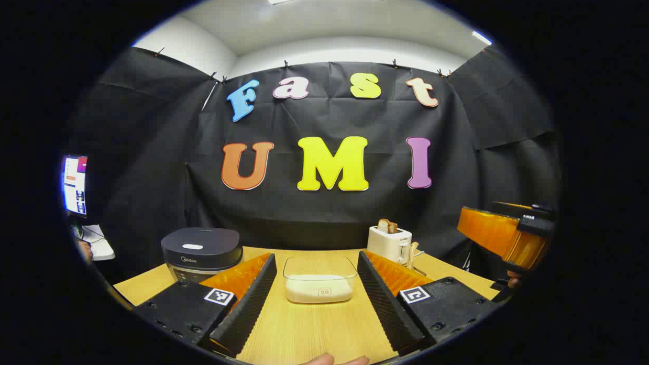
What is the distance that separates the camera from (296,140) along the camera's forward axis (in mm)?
757

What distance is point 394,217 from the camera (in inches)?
26.86

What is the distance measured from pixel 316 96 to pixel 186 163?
0.868m

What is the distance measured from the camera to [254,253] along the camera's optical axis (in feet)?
2.127

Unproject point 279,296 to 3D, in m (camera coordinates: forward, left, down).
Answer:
(0.335, 0.119, 0.349)

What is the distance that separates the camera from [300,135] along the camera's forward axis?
0.758 m

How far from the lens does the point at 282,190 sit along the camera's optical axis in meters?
0.742

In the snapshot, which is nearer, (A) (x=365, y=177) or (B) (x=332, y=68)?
(A) (x=365, y=177)

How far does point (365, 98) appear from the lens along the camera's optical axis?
2.433 feet

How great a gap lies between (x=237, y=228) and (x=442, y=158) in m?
1.057

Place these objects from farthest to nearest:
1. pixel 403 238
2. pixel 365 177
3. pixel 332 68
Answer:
1. pixel 332 68
2. pixel 365 177
3. pixel 403 238

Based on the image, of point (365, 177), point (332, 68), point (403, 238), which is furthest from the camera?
point (332, 68)

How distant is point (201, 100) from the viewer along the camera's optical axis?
77.4 centimetres

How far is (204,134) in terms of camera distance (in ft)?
2.559

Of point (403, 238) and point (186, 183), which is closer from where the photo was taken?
point (403, 238)

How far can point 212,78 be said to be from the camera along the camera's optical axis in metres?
0.810

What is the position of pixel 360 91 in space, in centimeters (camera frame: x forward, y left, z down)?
(74.3, -19.1, -54.3)

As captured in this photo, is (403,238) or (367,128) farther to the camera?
(367,128)

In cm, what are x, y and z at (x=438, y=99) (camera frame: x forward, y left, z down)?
(60.4, -59.4, -48.8)

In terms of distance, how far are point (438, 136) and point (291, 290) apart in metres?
0.863

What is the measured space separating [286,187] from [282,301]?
541 mm

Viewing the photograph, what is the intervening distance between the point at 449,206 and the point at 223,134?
128.0 cm

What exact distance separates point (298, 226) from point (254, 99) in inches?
33.55
